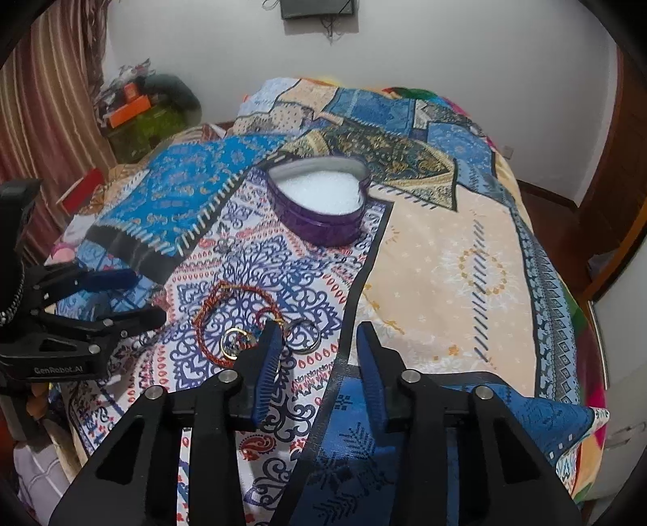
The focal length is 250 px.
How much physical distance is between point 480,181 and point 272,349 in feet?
1.21

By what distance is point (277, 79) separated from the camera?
65.8 cm

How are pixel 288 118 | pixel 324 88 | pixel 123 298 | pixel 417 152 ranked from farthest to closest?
pixel 324 88
pixel 288 118
pixel 417 152
pixel 123 298

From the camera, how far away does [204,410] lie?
0.06m

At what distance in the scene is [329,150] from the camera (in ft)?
0.97

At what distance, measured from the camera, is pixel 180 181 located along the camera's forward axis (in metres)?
0.29

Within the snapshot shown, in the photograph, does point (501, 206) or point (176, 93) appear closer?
point (501, 206)

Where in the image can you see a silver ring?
[305,338]

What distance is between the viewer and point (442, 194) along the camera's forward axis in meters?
0.28

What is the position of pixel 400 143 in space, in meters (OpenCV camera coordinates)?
(0.125, -0.184, 0.322)

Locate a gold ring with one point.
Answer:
(233, 343)

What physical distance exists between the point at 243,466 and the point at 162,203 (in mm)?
271

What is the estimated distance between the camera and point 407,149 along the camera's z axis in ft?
1.03

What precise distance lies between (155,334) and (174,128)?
1.78m

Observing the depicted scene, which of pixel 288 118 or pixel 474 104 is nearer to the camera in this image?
pixel 288 118

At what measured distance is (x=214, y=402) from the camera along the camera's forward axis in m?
0.06

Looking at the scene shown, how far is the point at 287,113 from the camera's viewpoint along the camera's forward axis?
22.90 inches

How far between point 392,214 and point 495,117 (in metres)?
1.57

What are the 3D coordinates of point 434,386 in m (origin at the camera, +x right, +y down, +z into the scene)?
(0.040, 0.039, 0.069)

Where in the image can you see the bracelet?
[227, 319]
